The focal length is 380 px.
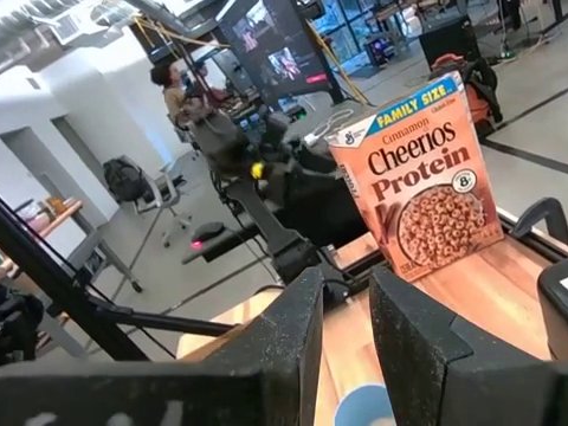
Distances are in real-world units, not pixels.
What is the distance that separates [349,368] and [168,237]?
4.163m

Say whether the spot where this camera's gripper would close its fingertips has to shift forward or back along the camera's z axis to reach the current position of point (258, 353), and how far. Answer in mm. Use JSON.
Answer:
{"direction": "back", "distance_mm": 47}

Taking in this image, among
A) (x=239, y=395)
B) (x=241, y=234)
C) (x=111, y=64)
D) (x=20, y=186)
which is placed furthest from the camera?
(x=111, y=64)

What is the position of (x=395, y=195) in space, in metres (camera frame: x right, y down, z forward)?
(0.182, -0.028, 0.609)

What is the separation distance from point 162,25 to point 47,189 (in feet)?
8.091

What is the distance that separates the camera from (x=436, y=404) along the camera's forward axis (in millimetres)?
61

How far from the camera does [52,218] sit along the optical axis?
2986mm

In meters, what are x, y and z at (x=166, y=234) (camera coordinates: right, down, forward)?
(-1.366, 0.257, 4.579)

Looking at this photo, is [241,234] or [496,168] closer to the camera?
[241,234]

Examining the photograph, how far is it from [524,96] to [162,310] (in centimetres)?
339.9

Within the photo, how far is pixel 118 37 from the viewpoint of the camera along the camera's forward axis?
501.6 cm

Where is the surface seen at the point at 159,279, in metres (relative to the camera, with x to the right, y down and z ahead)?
(-1.124, 0.608, 3.551)

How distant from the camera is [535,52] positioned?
373.0cm

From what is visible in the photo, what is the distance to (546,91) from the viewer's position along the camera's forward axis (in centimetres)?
289.5

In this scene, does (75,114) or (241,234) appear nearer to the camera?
(241,234)

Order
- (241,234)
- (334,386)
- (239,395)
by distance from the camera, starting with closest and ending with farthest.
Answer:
(239,395)
(334,386)
(241,234)

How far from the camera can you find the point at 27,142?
4.795 metres

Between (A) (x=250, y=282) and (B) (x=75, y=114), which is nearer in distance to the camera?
(A) (x=250, y=282)

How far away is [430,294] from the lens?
0.640 metres

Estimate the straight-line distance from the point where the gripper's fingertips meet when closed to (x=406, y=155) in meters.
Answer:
0.519

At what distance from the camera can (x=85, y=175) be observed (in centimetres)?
515.6

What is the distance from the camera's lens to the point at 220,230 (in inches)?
47.74

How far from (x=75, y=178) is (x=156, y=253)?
1.725 metres

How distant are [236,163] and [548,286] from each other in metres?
0.446

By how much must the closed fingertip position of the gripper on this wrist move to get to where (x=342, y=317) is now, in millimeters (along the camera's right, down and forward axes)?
(91, 176, 596)

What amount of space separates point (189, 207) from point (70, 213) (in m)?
1.430

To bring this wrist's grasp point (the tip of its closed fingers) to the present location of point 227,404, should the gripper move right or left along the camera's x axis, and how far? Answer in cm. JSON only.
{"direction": "left", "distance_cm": 2.4}
